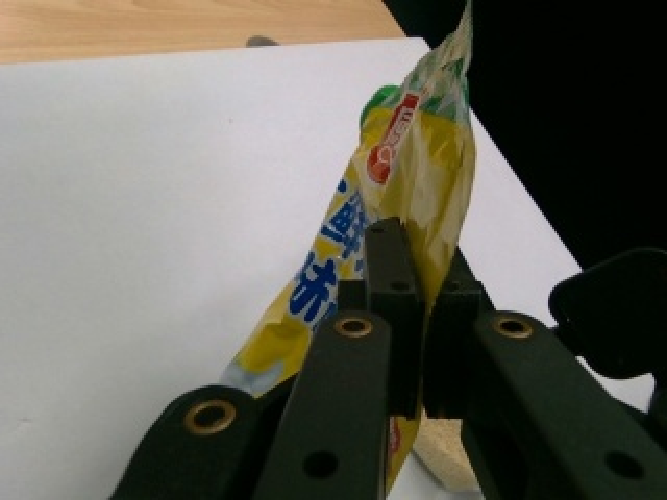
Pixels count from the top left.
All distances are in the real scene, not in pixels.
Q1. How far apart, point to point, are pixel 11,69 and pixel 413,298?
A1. Around 25.9 centimetres

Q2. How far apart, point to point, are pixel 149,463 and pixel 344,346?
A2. Around 3.0 centimetres

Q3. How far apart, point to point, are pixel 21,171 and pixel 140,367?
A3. Around 10.9 centimetres

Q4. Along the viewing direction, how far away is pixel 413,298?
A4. Around 8.1 centimetres

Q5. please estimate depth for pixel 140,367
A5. Around 21.4 centimetres

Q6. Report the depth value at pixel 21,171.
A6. Around 22.1 centimetres

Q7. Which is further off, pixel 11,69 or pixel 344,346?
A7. Pixel 11,69

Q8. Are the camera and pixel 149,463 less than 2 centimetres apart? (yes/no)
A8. No

